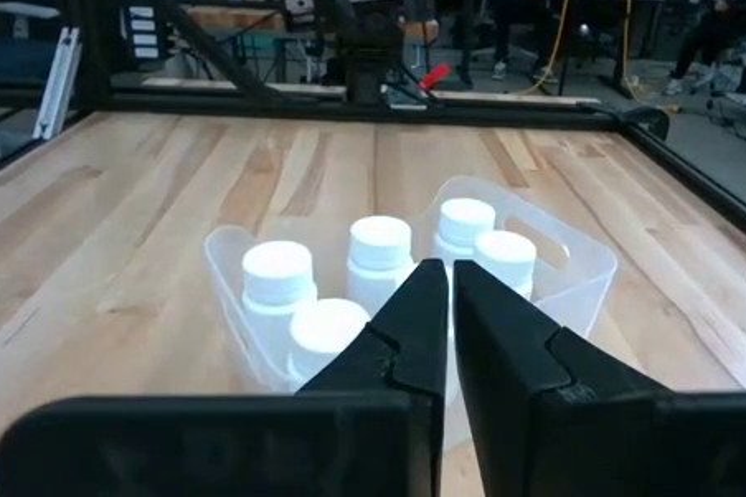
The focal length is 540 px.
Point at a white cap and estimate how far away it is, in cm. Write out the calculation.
Location: (382, 233)
Endpoints: (350, 243), (410, 243)
Size in pixels = 410 - 350 = 60 px
Physical size ≈ 3.5 cm
Depth = focal length * physical size / size in pixels = 540 * 3.5 / 60 = 31.5 cm
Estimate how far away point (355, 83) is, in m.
0.737
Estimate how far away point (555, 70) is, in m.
4.218
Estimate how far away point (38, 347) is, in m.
0.320
